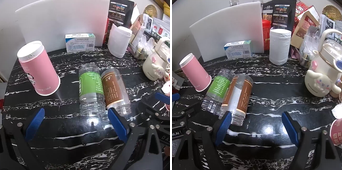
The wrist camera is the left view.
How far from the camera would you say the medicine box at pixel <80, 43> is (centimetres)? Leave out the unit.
29.5

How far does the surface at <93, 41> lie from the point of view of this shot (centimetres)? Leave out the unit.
29.4

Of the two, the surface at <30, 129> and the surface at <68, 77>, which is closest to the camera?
surface at <30, 129>

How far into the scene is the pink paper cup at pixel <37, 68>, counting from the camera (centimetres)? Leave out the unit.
14.1

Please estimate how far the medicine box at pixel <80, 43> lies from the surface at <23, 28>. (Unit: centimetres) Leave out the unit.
25.1

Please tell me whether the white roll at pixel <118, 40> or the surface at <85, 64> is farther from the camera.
white roll at pixel <118, 40>

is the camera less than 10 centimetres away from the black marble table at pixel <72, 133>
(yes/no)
No.

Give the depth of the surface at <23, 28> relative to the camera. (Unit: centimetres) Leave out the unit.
18.7

